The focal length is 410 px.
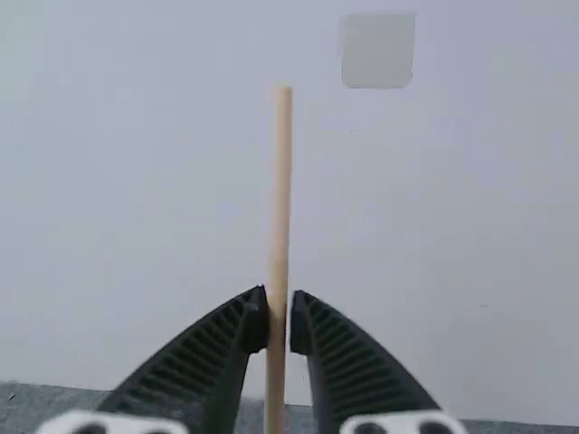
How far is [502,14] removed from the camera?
317mm

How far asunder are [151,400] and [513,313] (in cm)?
39.0

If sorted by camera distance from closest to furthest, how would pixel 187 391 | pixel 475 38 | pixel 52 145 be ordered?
pixel 187 391, pixel 475 38, pixel 52 145

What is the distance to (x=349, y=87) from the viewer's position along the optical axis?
341 millimetres

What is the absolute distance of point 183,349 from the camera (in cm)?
9.4

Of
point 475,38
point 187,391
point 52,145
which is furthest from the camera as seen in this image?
point 52,145

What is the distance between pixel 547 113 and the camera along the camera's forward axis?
32.9 centimetres

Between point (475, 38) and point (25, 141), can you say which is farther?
point (25, 141)

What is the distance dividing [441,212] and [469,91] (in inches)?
4.05

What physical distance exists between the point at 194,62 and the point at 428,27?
195mm

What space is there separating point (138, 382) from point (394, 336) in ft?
1.192

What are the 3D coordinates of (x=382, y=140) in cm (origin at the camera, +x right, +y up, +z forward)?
(7.2, 6.6, 35.1)

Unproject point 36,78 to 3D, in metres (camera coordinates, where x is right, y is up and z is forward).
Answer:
(-0.238, 0.127, 0.371)

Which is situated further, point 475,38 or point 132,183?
point 132,183

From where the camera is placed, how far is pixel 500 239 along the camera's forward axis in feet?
1.201

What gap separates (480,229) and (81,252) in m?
0.397

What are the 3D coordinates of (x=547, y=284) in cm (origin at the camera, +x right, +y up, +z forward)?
(22.8, -6.1, 37.5)

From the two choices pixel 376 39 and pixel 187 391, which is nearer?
pixel 187 391

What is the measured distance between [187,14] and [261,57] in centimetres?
7.0

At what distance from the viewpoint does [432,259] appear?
1.248 feet

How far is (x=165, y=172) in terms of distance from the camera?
15.27 inches

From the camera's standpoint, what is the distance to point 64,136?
1.271 ft

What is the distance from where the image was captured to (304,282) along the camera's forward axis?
40.7cm
